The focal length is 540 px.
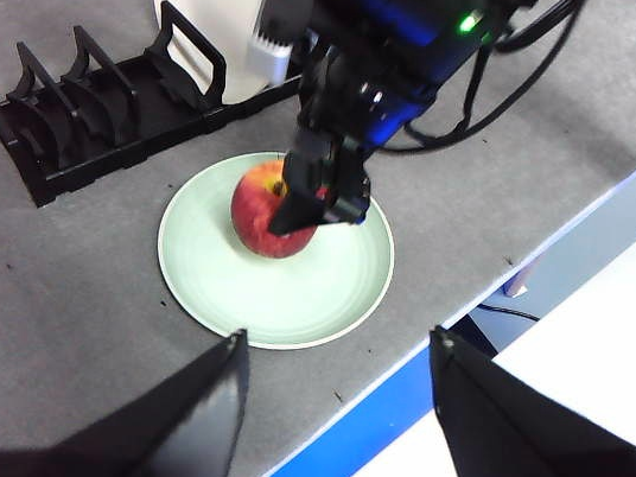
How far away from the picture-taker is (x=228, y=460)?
120mm

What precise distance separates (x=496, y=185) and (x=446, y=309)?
0.555ft

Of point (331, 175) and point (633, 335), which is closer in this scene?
point (331, 175)

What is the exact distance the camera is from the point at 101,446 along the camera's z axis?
80 mm

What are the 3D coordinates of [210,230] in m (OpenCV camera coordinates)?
(-0.095, -0.007, 0.480)

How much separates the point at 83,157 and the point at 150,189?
61mm

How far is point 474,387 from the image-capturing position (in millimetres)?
102

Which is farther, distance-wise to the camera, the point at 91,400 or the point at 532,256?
the point at 532,256

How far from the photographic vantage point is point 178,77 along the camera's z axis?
0.557 meters

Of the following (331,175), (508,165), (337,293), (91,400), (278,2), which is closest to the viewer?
(278,2)

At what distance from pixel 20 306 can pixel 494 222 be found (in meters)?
0.427

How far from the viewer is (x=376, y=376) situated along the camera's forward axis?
431 millimetres

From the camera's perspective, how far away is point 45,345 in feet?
1.353

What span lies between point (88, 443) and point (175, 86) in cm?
52.1

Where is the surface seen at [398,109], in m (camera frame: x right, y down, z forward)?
(0.049, -0.080, 0.330)

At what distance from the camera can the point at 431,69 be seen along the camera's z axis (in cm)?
30.7

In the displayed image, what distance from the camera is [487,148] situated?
0.596 meters

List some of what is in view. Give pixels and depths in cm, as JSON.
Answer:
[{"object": "plate", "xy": [313, 309], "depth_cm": 44.9}]
